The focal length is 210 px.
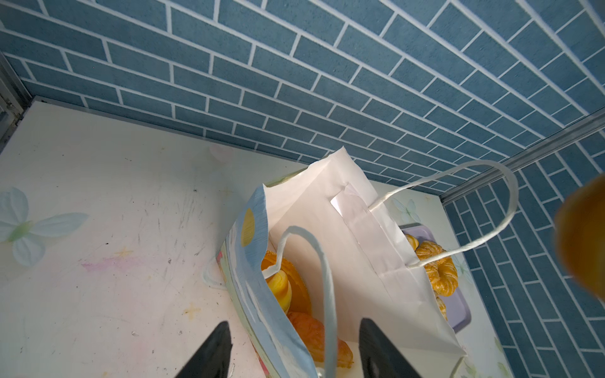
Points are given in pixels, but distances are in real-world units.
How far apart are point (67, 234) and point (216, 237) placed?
21.1 centimetres

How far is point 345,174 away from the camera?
0.20 meters

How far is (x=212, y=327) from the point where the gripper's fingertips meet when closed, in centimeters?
30.7

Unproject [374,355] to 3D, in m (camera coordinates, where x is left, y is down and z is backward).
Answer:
(-0.028, 0.049, -0.075)

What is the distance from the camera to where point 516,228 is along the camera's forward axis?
0.66 meters

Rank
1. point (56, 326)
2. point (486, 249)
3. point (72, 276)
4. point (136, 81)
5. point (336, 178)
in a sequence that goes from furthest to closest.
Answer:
point (486, 249) → point (136, 81) → point (72, 276) → point (56, 326) → point (336, 178)

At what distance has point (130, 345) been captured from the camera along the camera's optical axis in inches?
11.57

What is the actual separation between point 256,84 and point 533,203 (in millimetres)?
851

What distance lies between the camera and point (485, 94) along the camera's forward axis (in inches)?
18.31

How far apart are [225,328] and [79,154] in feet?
1.54

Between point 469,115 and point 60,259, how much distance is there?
830 millimetres

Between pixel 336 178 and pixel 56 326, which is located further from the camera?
pixel 56 326

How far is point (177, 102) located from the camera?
429mm

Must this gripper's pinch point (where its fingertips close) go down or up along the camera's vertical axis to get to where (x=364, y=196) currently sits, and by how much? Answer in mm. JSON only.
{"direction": "up", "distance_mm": 60}

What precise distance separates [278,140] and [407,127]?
32.6cm

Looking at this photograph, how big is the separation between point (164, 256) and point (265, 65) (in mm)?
356

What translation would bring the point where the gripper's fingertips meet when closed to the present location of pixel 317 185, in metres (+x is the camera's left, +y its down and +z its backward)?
(-0.024, -0.071, -0.123)

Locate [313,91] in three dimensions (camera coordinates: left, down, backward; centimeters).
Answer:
(-3.7, -21.6, -42.6)

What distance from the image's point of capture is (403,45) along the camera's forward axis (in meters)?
0.36

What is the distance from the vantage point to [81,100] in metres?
0.41

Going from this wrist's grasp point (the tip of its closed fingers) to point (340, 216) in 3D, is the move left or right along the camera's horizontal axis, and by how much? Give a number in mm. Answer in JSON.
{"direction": "right", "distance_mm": 48}

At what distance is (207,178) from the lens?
44.8 centimetres

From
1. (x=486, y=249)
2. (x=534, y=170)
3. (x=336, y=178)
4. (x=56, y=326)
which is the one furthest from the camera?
(x=486, y=249)

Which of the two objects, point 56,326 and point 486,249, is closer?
point 56,326

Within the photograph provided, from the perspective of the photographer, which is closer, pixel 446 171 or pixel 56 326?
pixel 56 326

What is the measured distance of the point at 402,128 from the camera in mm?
529

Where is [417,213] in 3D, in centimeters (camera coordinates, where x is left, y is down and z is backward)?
(-41.8, 2.2, -71.7)
